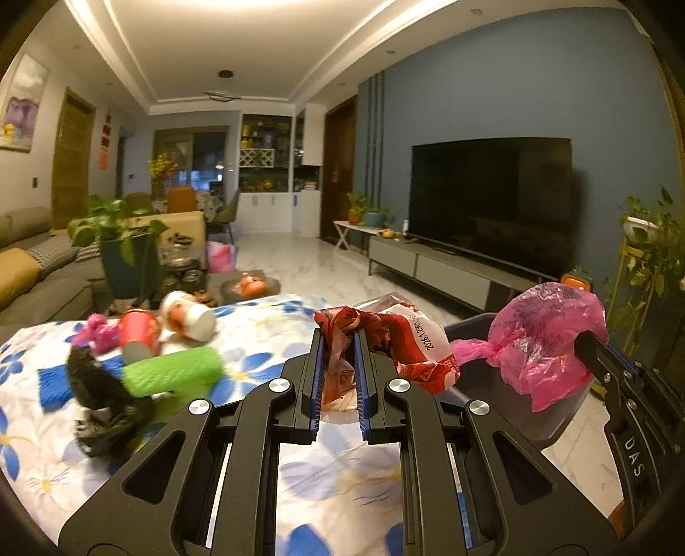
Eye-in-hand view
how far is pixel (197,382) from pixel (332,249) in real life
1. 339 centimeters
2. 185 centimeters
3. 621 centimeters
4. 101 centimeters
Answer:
1
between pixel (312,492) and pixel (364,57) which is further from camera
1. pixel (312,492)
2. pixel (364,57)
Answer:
2
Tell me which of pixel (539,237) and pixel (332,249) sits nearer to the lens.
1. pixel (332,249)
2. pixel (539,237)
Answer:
2
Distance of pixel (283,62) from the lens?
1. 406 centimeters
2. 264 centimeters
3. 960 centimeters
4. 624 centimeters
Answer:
2
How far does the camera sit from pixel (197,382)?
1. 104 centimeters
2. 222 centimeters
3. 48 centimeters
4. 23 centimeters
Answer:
4
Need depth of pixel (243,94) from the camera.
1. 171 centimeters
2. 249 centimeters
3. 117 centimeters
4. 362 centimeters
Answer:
4
